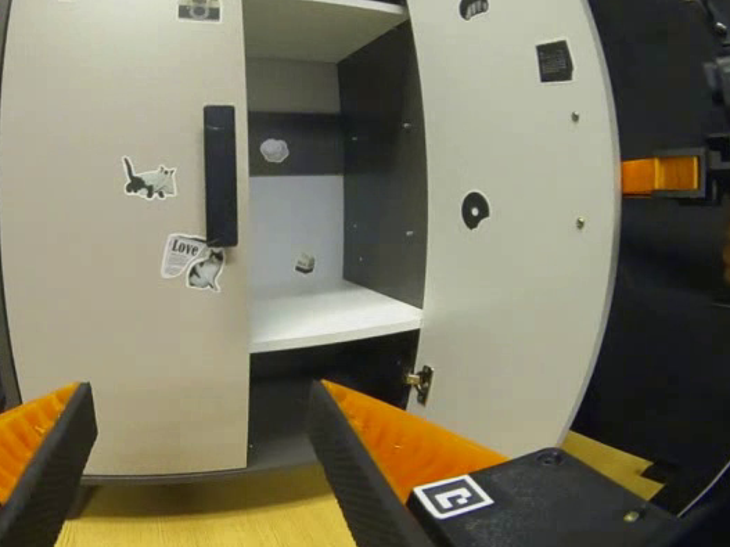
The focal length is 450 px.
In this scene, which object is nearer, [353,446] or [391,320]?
[353,446]

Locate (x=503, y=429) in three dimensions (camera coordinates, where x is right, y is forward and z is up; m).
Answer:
(0.157, 0.423, -0.183)

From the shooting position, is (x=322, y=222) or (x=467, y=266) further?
(x=322, y=222)

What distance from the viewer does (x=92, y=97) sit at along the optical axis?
0.987 feet

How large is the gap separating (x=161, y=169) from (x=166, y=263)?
0.099 meters

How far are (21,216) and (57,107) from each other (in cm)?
12.0

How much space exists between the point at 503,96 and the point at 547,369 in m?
0.275

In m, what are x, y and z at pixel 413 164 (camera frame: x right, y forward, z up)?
(0.066, 0.545, 0.150)

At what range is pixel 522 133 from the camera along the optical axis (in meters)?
0.366

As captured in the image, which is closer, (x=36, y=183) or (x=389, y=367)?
(x=36, y=183)

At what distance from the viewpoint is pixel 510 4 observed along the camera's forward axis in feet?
1.061

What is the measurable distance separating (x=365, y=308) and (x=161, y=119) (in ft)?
1.233

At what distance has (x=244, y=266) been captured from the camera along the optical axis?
16.04 inches

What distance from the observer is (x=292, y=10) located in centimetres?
43.7

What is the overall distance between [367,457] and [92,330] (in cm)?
35.0

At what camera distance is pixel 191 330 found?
0.401m

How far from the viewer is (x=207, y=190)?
1.137ft

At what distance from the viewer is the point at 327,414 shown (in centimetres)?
14.1

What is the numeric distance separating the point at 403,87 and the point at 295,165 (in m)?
0.253

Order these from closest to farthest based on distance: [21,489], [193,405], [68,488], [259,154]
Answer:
[21,489] → [68,488] → [193,405] → [259,154]

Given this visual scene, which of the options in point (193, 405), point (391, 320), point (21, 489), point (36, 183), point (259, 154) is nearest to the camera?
point (21, 489)

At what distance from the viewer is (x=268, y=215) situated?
2.303 feet

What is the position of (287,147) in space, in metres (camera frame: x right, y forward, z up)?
(-0.121, 0.686, 0.232)
